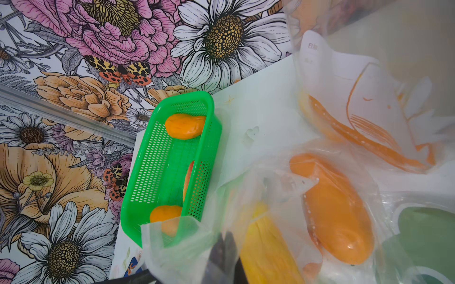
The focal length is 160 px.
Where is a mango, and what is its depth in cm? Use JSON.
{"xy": [184, 125], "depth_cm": 45.9}
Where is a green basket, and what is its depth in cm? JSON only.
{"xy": [166, 155], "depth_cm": 53.5}
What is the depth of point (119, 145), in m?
0.716
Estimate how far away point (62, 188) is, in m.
0.541
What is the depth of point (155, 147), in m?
0.512
